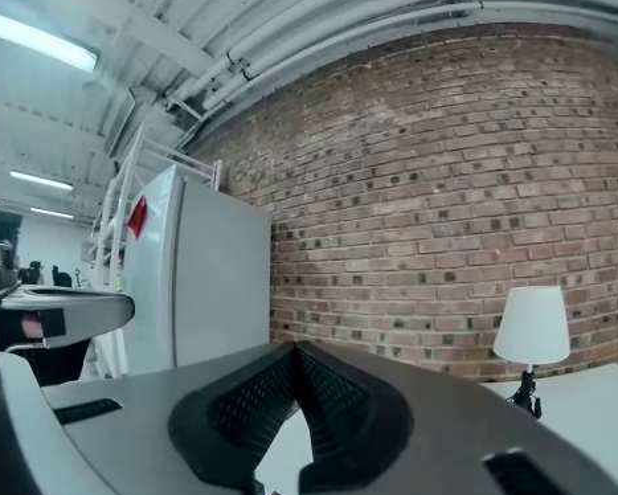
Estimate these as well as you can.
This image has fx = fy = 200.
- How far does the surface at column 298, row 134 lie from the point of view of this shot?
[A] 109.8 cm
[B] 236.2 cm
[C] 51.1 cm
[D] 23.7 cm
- [A] 109.8 cm
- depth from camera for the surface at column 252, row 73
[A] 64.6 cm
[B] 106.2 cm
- [B] 106.2 cm
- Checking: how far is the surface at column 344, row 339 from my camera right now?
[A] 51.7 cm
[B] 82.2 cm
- [B] 82.2 cm
